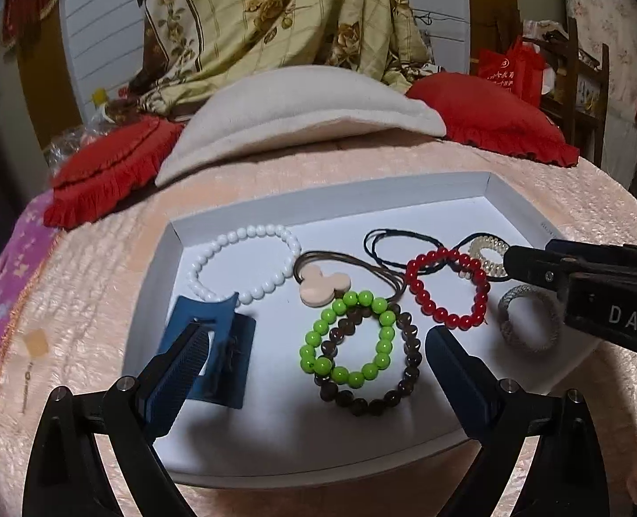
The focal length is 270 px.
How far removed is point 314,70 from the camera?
372mm

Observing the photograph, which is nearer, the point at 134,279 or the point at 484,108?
the point at 134,279

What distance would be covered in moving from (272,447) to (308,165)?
31.3cm

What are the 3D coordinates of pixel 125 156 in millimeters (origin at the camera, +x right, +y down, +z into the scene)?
(-294, -156, 319)

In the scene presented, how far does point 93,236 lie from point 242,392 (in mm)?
328

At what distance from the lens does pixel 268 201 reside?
0.233 metres

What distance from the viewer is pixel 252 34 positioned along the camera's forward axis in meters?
0.625

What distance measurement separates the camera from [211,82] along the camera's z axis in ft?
2.109

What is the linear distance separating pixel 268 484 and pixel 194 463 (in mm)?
49

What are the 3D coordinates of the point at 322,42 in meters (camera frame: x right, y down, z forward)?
(0.016, -0.699, 0.678)

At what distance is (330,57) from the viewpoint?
70.9cm

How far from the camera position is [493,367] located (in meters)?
0.133

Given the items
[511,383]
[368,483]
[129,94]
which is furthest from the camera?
[129,94]

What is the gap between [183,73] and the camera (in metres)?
0.663

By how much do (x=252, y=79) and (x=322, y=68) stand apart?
12.1 centimetres

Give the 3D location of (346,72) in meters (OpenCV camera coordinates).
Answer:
(0.047, -0.304, 0.371)

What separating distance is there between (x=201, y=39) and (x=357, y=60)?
0.547 m

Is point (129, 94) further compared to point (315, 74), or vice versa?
point (129, 94)

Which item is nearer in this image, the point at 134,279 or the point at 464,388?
the point at 464,388

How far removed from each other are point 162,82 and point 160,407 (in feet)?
3.250

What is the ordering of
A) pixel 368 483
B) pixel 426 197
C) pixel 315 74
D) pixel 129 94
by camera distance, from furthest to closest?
pixel 129 94
pixel 315 74
pixel 426 197
pixel 368 483

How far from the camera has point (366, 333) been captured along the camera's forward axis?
0.533 ft

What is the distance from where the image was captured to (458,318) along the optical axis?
15.5cm
